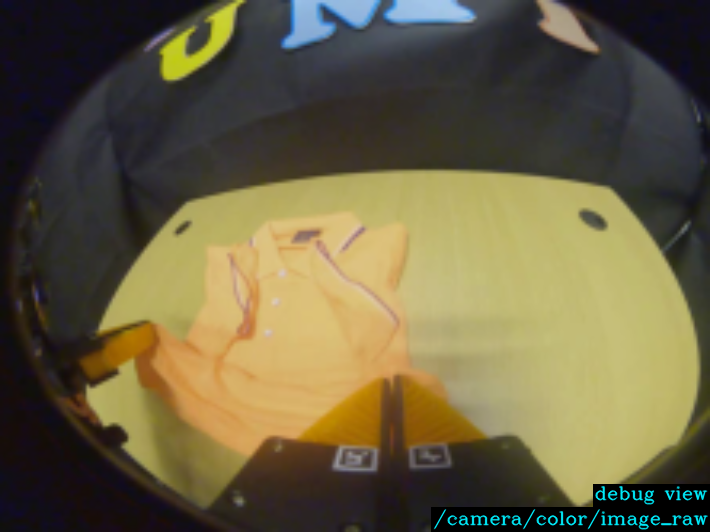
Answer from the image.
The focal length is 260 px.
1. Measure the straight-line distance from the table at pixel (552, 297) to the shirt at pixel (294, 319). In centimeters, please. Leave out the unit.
27.0
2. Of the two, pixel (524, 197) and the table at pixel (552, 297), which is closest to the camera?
table at pixel (552, 297)
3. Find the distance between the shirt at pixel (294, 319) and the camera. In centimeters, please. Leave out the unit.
24.7
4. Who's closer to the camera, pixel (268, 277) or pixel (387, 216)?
pixel (268, 277)
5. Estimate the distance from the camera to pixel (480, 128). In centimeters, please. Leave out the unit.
34.9
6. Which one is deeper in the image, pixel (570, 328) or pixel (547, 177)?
pixel (547, 177)
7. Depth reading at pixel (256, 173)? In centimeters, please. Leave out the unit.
53.0
